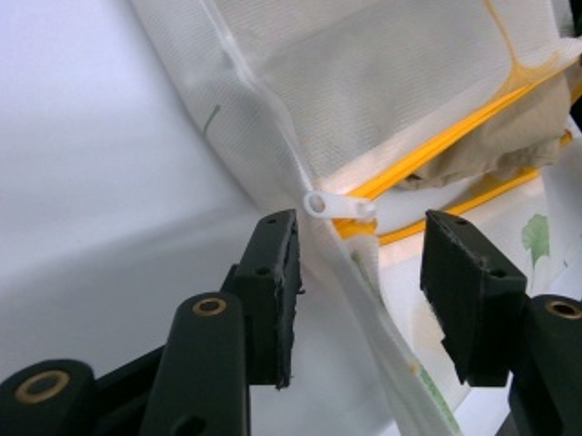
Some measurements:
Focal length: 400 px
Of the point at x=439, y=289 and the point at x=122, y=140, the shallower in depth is the point at x=439, y=289.
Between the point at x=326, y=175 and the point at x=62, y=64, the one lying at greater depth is the point at x=62, y=64.
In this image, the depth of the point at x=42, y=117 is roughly 13.9 cm.
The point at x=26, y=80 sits 14.1 cm from the camera.
